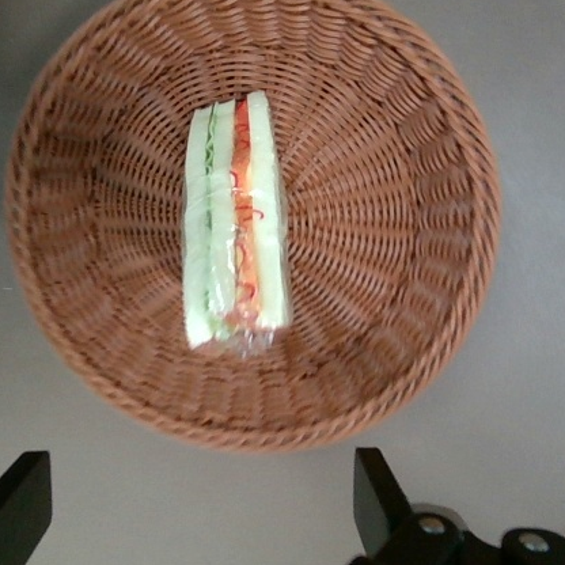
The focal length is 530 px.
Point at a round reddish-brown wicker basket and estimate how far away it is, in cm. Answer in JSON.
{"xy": [410, 163], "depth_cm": 33.7}
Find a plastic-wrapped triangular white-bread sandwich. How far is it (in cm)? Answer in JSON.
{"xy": [234, 224], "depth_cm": 26.6}
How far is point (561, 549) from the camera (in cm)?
9.4
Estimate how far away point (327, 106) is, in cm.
32.8
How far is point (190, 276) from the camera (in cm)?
26.1
